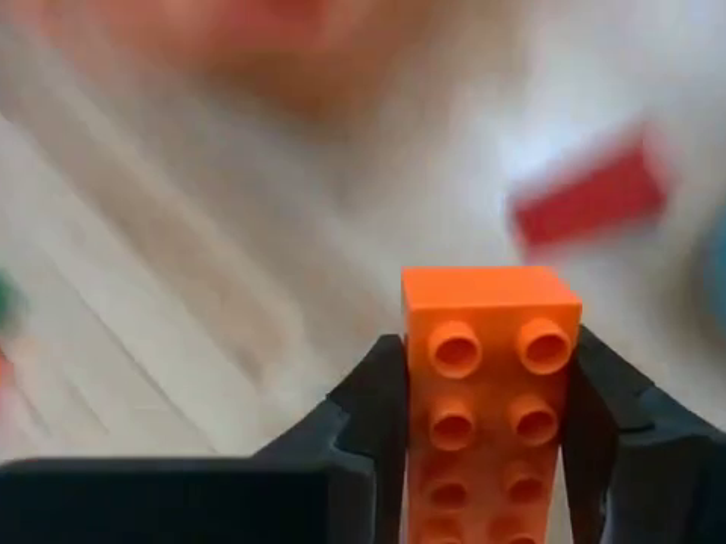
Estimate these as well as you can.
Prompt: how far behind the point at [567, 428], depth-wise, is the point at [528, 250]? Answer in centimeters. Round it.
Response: approximately 14 cm

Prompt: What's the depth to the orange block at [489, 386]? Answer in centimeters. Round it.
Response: approximately 9 cm

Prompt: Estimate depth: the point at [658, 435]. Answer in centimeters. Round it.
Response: approximately 6 cm

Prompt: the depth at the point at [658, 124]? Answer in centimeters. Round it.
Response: approximately 20 cm

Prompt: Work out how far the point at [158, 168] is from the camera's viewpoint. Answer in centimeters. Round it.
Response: approximately 29 cm

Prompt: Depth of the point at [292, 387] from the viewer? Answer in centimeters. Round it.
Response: approximately 25 cm

